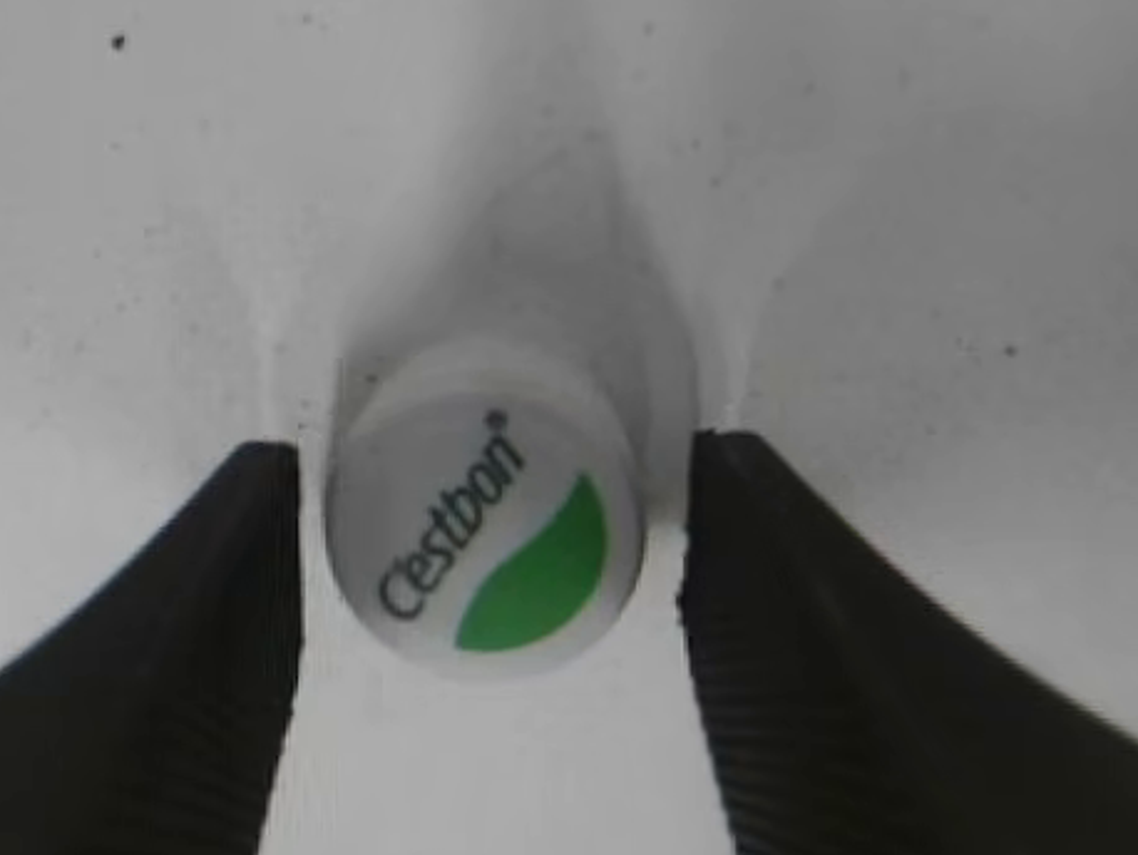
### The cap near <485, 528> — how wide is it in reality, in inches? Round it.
1

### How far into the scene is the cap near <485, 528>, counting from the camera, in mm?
111

